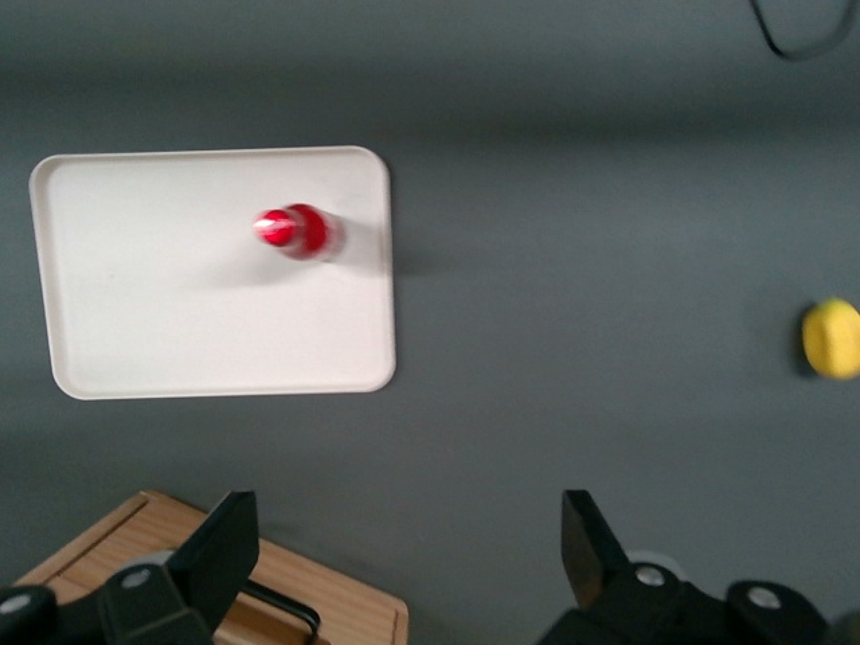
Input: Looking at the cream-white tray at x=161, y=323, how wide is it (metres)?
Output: ~0.27 metres.
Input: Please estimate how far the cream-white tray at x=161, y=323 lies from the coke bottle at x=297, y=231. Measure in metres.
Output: ~0.25 metres.
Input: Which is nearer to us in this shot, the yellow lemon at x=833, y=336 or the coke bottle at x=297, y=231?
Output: The coke bottle.
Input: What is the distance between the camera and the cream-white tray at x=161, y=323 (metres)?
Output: ~0.57 metres.
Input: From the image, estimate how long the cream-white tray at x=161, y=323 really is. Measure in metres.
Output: ~0.38 metres.
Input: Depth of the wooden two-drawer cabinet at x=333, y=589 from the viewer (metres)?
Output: ~0.57 metres.
